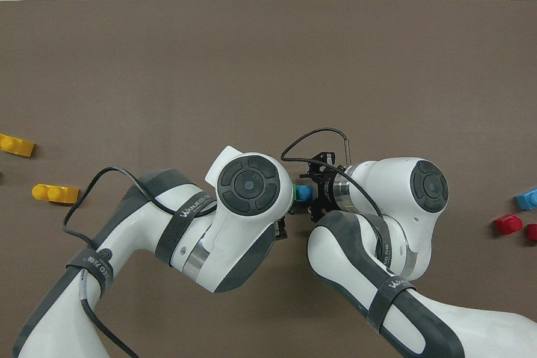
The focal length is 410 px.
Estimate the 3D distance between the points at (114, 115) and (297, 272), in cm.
50.8
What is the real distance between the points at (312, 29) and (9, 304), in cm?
83.4
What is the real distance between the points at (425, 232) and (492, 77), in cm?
48.8
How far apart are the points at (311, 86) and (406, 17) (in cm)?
25.7
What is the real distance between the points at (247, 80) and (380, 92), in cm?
28.5
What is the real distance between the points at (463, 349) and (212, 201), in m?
0.32
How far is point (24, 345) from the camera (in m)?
0.36
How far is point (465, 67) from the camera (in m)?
0.89
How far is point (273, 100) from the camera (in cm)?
87.5
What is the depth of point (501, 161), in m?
0.86
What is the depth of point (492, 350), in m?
0.39
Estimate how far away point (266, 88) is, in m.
0.88
